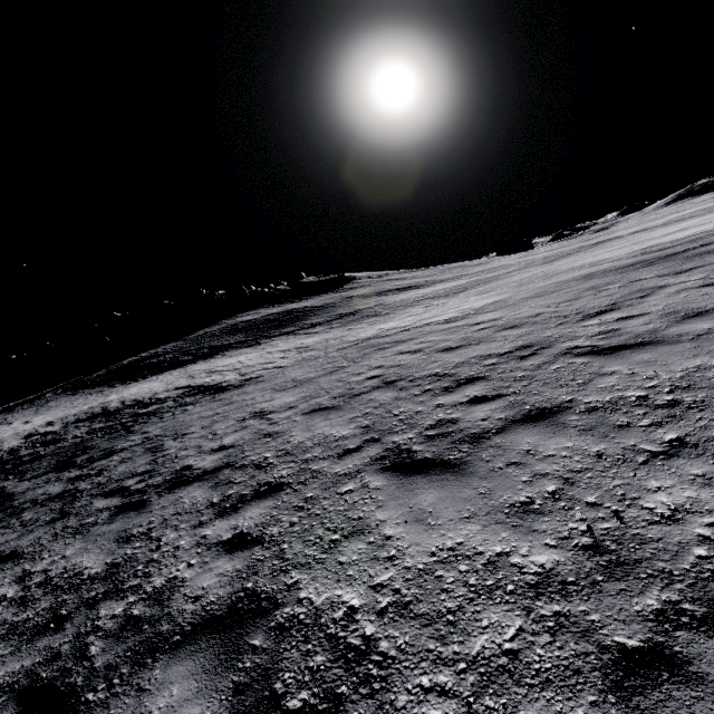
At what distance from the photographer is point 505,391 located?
5.87 m

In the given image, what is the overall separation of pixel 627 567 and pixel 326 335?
984 inches

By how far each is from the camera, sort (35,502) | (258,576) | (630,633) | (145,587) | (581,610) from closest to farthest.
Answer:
(630,633)
(581,610)
(258,576)
(145,587)
(35,502)

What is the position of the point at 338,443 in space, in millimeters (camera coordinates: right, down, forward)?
(-317, 1487, 6141)

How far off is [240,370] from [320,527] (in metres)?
19.0

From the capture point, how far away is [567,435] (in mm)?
4121

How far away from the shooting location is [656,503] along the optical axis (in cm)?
285

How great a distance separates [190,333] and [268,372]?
144ft

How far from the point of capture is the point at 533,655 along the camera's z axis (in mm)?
2143

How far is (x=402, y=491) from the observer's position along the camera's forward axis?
419 cm

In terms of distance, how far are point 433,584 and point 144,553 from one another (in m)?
4.27

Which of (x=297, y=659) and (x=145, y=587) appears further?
(x=145, y=587)

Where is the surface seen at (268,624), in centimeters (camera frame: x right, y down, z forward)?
(-77, 231, 308)

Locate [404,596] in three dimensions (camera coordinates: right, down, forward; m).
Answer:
(0.38, 1.91, 2.84)

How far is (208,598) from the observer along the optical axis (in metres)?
3.66

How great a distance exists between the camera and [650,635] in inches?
80.0

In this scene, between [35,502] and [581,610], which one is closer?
[581,610]

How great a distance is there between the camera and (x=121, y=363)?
43.5 metres

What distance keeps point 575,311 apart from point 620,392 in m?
5.52

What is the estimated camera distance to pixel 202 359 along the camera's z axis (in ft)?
114

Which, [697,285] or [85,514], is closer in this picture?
[85,514]

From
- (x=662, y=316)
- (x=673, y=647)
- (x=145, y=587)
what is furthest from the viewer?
(x=662, y=316)

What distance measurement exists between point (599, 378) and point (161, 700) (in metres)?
6.06
